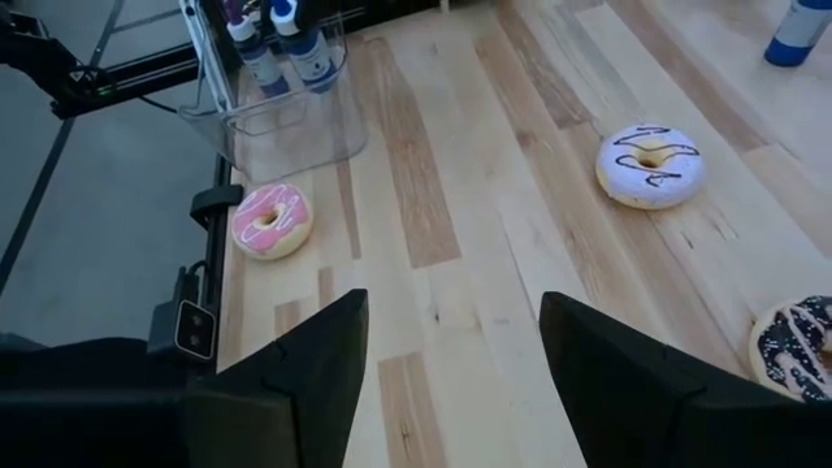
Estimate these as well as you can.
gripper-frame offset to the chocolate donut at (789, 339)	Right: 23 centimeters, down: 10 centimeters, forward: 13 centimeters.
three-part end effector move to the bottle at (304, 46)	Left: 11 centimeters, up: 8 centimeters, forward: 33 centimeters.
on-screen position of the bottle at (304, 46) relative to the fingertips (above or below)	Above.
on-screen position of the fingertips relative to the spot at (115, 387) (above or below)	Above.
